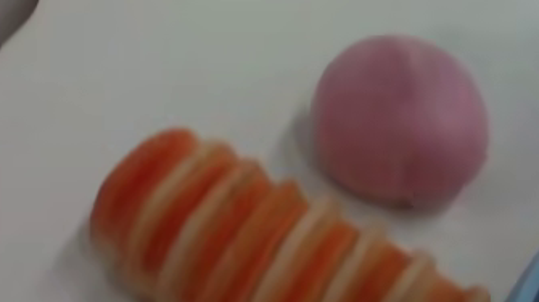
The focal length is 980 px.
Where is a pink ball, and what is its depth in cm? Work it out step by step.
Location: (401, 121)
Edges: (311, 109), (488, 135)
Apparent size = √((488 − 311)² + (135 − 109)²) = 179 px
True size ≈ 6.3 cm
Depth = focal length × true size / apparent size = 980 × 6.3 / 179 = 34.5 cm
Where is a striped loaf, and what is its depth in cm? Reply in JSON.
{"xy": [288, 275], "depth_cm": 30.0}
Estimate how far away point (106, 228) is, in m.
0.326
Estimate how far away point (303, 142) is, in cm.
38.4
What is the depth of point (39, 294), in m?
0.339
